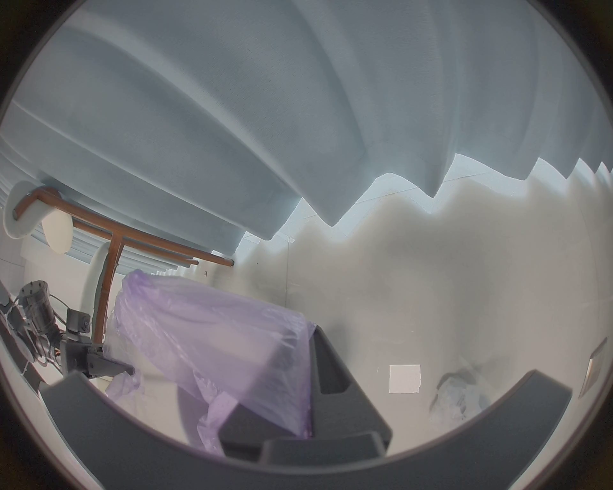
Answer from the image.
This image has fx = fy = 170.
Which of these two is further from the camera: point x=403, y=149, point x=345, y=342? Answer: point x=345, y=342
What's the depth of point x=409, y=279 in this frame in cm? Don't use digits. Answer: twenty-eight centimetres
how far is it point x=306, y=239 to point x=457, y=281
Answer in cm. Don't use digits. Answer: thirty-six centimetres
